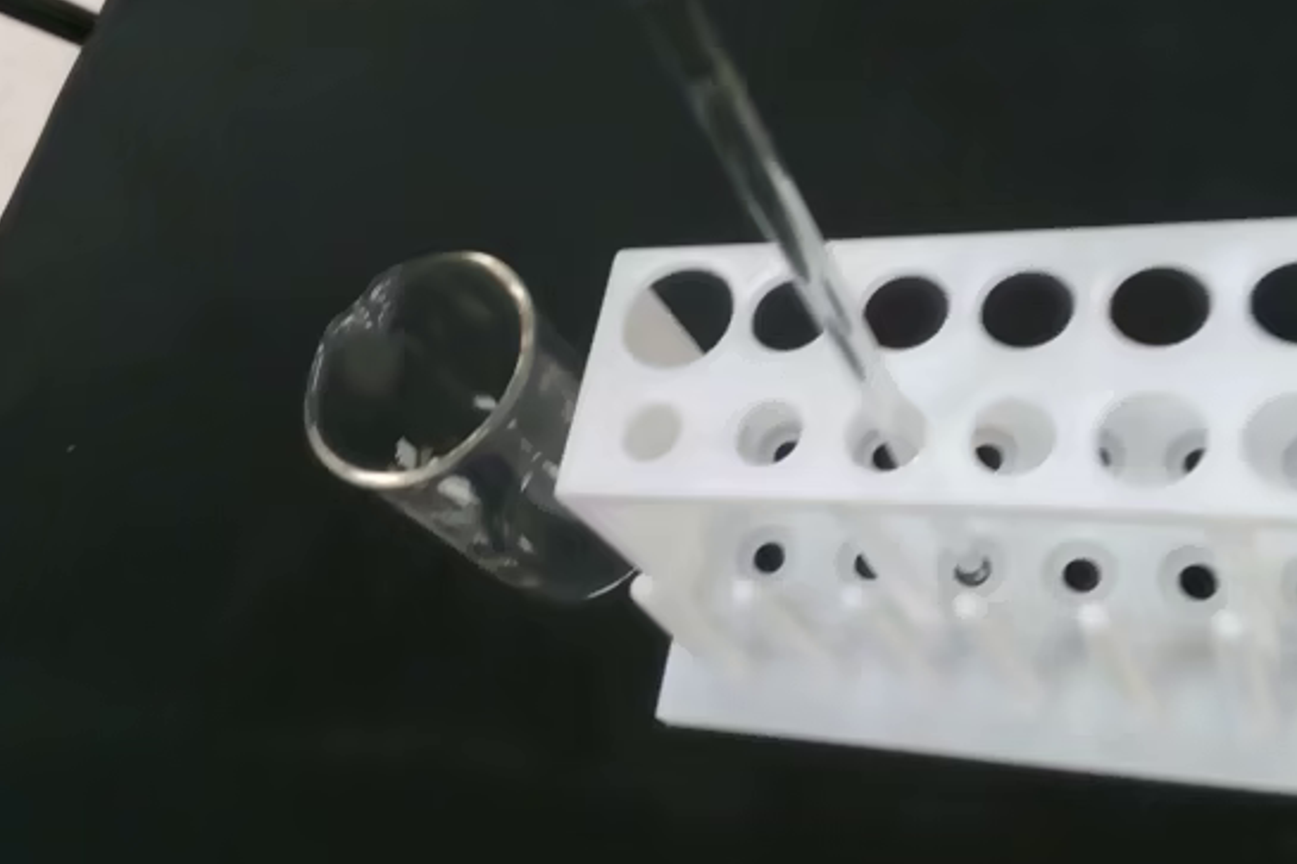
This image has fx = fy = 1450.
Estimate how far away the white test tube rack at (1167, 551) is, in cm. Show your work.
Actual size ≈ 13.1 cm
Edges: (1014, 234), (1014, 762)
Size in the image = 762 - 234 = 528 px
Depth = focal length × actual size / size in the image = 1450 × 13.1 / 528 = 36.0 cm
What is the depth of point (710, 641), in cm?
37.9
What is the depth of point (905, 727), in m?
0.373
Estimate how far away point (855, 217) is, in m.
0.471
